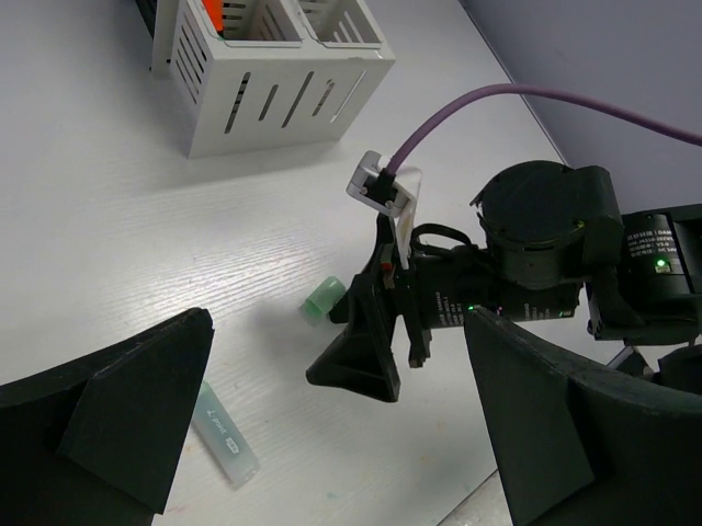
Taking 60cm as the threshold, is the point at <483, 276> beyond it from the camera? No.
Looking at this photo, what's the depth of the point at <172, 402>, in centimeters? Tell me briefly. The distance between the lens and the point at <172, 402> is 12cm.
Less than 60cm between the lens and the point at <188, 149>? Yes.
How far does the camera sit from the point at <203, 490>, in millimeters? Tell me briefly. The estimated depth of the point at <203, 490> from the camera is 311mm.
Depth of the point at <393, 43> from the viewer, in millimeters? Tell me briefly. The distance from the camera to the point at <393, 43> is 653mm.
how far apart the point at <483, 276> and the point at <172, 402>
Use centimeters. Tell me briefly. The Euclidean distance from the point at <483, 276> to the point at <172, 402> measures 22cm.
